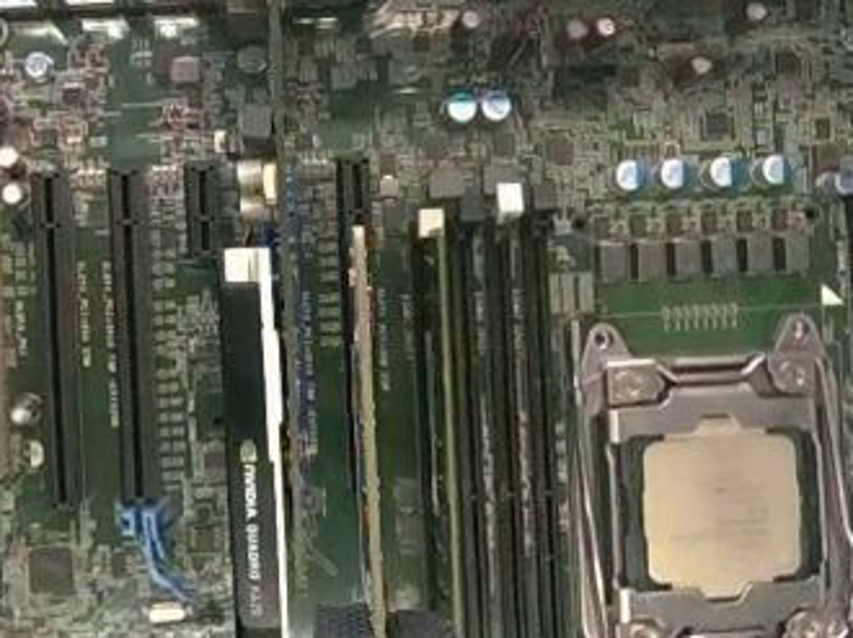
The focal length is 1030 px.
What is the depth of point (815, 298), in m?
0.29
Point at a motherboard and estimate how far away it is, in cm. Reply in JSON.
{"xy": [448, 298], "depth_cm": 28.0}
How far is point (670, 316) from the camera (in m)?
0.28
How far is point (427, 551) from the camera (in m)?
0.28
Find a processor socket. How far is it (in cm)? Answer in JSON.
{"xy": [712, 520], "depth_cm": 27.7}
